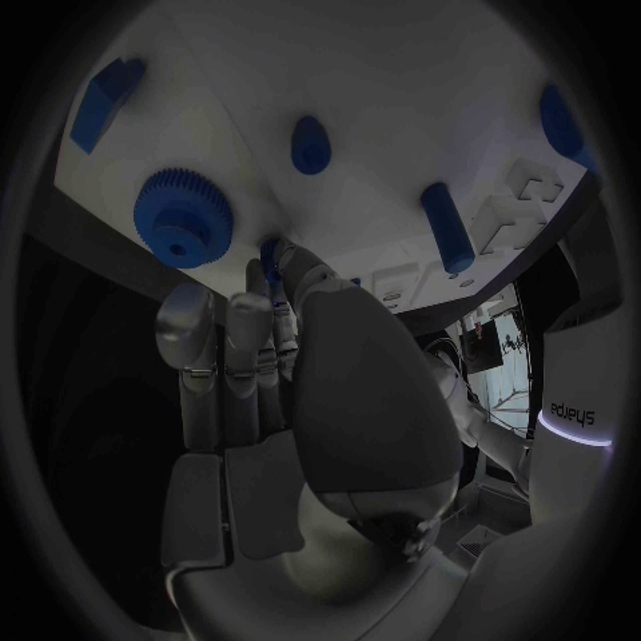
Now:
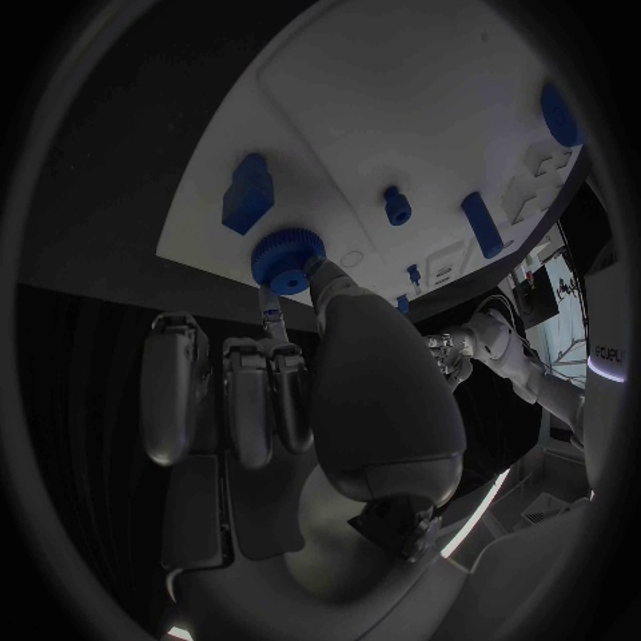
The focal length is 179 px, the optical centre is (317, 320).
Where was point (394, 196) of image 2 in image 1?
[306, 125]
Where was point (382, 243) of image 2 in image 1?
[303, 223]
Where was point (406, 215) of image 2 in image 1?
[321, 156]
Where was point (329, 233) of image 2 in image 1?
[233, 192]
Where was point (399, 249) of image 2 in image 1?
[330, 241]
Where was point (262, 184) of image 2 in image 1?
moved
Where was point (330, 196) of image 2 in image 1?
[229, 132]
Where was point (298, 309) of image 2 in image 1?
[213, 297]
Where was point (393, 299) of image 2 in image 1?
hidden
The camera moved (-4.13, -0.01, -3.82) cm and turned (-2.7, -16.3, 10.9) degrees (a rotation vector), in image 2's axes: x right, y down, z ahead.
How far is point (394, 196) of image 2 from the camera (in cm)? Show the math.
Match in image 1: (306, 125)
Lens distortion: too large to triangulate
Estimated depth ≈ 8.1 cm
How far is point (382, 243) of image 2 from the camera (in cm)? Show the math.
Match in image 1: (303, 223)
Lens distortion: too large to triangulate
Estimated depth ≈ 13.1 cm
